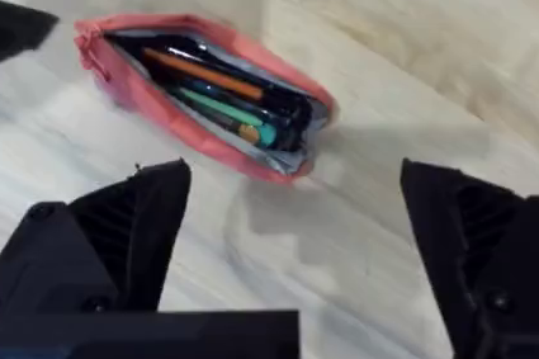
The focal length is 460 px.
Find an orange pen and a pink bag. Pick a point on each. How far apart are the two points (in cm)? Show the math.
Orange pen: at (228, 83), depth: about 41.3 cm
Pink bag: at (124, 74), depth: about 36.2 cm
Gap across the image: about 7.4 cm
Depth gap = 41.3 - 36.2 = 5.1 cm
Distance = sqrt(gap across the image^2 + depth gap^2) = sqrt(7.4^2 + 5.1^2) = 9.0 cm
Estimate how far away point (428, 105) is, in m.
0.44
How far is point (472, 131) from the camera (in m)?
0.44
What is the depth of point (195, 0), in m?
0.45
